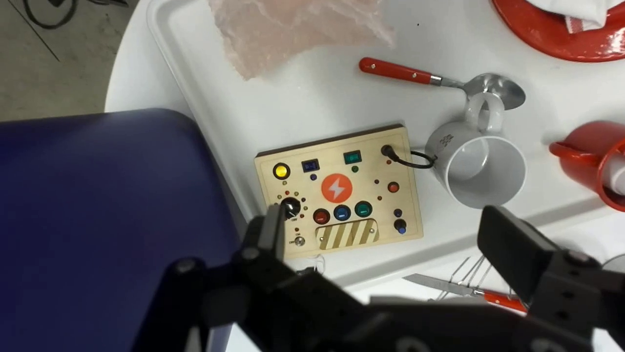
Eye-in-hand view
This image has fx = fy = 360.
From the lens, the point at (384, 144) is about 435 millimeters away.
Of the point at (299, 89) and the point at (83, 83), the lower depth value goes to the point at (299, 89).
The distance from the camera to the point at (149, 177) is 346 millimeters.
Between the point at (46, 240) and the point at (358, 194), the one closer to the camera is the point at (46, 240).
